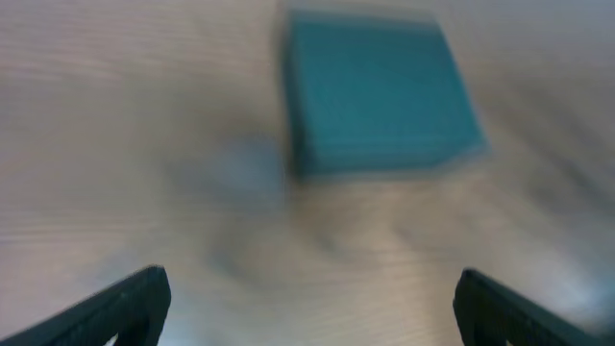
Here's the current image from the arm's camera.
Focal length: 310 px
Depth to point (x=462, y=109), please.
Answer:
I'd estimate 34.8 cm.
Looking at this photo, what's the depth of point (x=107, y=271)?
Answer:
Looks like 27.9 cm.
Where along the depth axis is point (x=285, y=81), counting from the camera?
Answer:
That's 40.4 cm.
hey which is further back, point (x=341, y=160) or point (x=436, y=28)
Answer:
The farther one is point (x=436, y=28).
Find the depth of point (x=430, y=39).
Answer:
38.0 cm.
